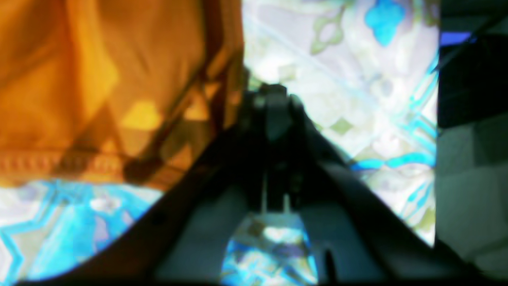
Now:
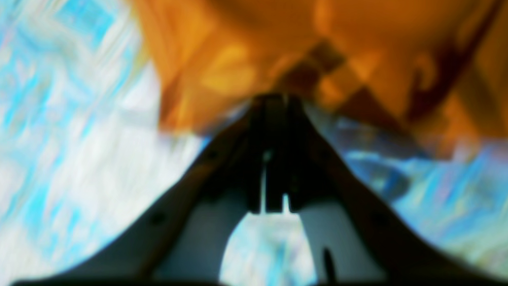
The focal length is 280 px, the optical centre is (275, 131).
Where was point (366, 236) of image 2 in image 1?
on the gripper
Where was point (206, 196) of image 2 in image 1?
on the gripper
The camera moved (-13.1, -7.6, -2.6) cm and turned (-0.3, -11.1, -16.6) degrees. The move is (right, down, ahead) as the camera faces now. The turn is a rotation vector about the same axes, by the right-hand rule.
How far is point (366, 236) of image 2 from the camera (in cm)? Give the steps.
In image 1: it moves with the camera, so can't triangulate
Depth by eye: about 6.0 cm
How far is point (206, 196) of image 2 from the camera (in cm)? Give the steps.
In image 1: it moves with the camera, so can't triangulate
Depth by eye: about 7.3 cm
